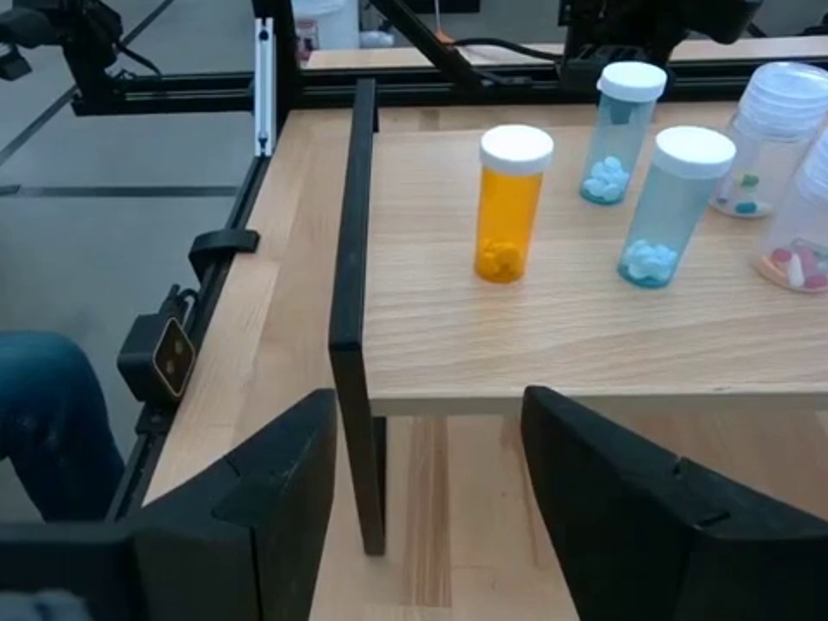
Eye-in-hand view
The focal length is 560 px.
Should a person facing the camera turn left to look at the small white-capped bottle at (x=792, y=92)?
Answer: yes
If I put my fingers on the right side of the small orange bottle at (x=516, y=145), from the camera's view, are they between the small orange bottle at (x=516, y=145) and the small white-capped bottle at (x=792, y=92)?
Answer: yes
